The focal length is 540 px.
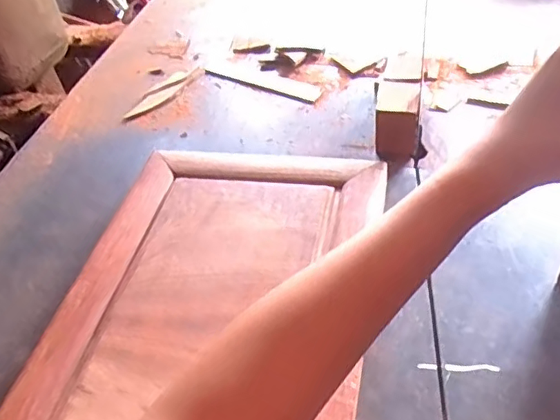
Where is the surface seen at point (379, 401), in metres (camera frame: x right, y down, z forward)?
(0.071, 0.137, 0.384)

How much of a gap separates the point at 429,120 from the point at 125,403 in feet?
1.400

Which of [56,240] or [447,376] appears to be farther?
[56,240]

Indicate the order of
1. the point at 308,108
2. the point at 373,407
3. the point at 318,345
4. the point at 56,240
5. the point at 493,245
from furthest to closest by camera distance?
1. the point at 308,108
2. the point at 56,240
3. the point at 493,245
4. the point at 373,407
5. the point at 318,345

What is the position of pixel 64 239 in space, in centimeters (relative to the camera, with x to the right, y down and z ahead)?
(-20.8, 2.8, 54.1)

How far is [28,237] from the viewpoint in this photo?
0.544m

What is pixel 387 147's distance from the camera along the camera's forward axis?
55.6 cm

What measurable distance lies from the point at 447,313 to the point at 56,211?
395 mm

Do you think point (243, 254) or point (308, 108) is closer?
point (243, 254)

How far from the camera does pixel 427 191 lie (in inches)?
11.99

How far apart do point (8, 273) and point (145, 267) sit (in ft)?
0.467

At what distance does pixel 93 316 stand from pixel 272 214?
16.7 cm

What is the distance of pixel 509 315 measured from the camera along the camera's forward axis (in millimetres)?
416

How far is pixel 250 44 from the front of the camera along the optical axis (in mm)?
772

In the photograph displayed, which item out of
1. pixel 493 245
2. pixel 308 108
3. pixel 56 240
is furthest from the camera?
pixel 308 108

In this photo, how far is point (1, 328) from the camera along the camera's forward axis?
46.6cm

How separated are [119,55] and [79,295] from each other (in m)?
0.447

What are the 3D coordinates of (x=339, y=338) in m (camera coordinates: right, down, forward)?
(0.033, 0.072, 0.303)

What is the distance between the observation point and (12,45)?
2.657 feet

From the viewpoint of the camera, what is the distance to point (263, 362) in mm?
285

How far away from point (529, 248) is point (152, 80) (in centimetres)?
51.1

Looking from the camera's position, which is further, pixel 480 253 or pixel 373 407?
pixel 480 253

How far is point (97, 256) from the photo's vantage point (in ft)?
1.556
